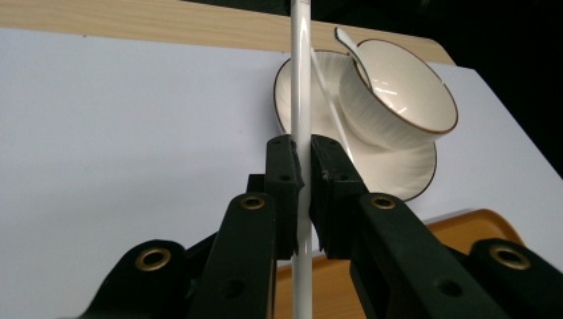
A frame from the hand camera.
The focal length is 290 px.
Prompt: Which is nearest the camera out of the white plate and the long white chopstick @ (302, 261)?
Response: Of the white plate and the long white chopstick @ (302, 261), the shallower in depth is the long white chopstick.

Prompt: If I'm looking through this camera, how far away is the white bowl @ (422, 110), in cm? A rough figure will do.
Response: Relative to the camera, the white bowl @ (422, 110) sits at a depth of 29 cm.

Prompt: The white bowl @ (422, 110) — how wide is it in reality, in cm? A rough figure will do.
Response: In reality, the white bowl @ (422, 110) is 10 cm wide.

